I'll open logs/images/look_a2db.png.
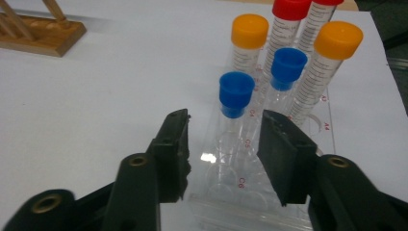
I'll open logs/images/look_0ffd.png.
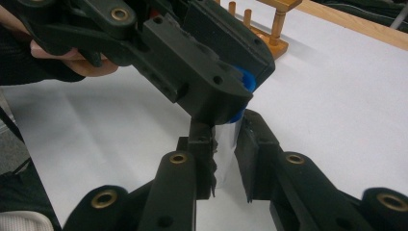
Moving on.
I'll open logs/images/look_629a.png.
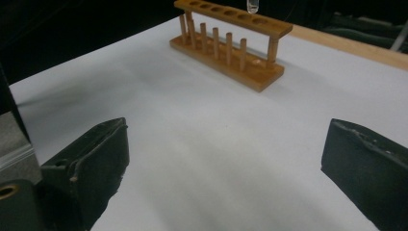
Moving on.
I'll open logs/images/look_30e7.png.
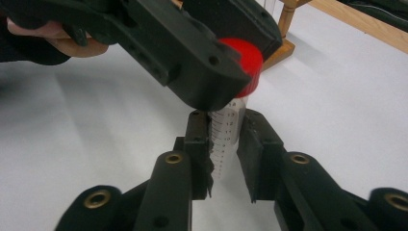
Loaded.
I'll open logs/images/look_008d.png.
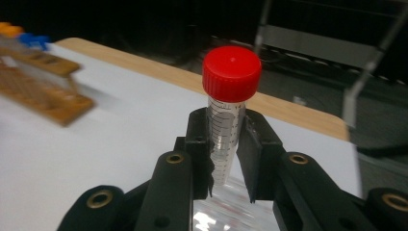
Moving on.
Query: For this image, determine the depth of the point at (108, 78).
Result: Roughly 459 mm from the viewpoint.
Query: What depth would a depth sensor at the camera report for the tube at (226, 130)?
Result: Approximately 80 mm.
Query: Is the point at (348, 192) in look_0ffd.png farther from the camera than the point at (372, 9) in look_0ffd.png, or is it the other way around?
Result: The point at (372, 9) in look_0ffd.png.
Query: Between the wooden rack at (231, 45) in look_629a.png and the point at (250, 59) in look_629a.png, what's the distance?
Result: Estimated: 54 mm.
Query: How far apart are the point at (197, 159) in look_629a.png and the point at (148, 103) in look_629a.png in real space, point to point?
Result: Roughly 135 mm in a straight line.
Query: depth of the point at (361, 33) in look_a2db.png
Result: 107 mm or so.
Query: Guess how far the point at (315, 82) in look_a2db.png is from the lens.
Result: The depth is 131 mm.
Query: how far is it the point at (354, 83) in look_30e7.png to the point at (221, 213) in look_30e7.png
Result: 232 mm
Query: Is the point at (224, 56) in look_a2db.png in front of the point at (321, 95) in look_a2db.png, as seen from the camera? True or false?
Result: False.
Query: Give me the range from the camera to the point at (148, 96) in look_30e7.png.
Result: The camera is 250 mm from the point at (148, 96) in look_30e7.png.
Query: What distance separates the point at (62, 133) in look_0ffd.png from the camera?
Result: Depth: 255 mm.
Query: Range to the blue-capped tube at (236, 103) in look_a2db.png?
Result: I'd estimate 102 mm.
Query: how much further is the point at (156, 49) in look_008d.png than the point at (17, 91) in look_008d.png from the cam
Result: I'd say 1257 mm.
